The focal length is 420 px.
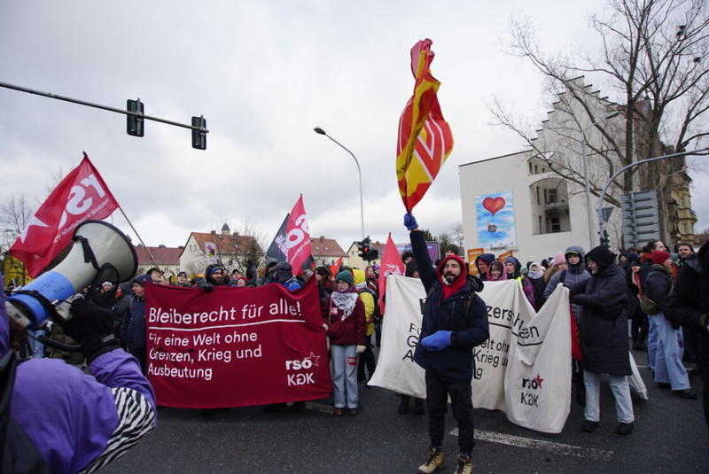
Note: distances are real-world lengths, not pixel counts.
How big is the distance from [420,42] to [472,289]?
216 cm

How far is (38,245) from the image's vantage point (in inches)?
202

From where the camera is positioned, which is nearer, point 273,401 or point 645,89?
point 273,401

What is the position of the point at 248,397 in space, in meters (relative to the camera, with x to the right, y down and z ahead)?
(-1.23, 1.86, 4.89)

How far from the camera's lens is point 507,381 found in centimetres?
455

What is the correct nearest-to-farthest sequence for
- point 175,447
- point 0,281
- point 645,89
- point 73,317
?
point 0,281 → point 73,317 → point 175,447 → point 645,89

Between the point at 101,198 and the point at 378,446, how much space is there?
15.6 feet

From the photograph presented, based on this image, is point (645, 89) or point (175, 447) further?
point (645, 89)

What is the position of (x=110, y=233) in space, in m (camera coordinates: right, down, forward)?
(-1.08, -0.02, 1.88)

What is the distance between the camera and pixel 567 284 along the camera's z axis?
17.3 ft

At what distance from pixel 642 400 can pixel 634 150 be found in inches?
810

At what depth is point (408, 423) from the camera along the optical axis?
4656 millimetres

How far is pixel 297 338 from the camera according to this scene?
16.6ft

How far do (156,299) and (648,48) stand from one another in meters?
20.9

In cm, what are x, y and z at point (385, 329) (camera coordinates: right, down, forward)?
(39, 113, 520)

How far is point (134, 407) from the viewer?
4.36ft

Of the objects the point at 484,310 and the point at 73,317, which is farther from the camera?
the point at 484,310

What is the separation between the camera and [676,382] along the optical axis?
521 cm

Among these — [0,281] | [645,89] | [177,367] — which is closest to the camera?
[0,281]

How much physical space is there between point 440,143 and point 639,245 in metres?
10.6

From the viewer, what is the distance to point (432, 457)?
3486 millimetres

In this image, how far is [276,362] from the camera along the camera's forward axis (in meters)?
4.96

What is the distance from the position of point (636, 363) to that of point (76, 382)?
823 cm
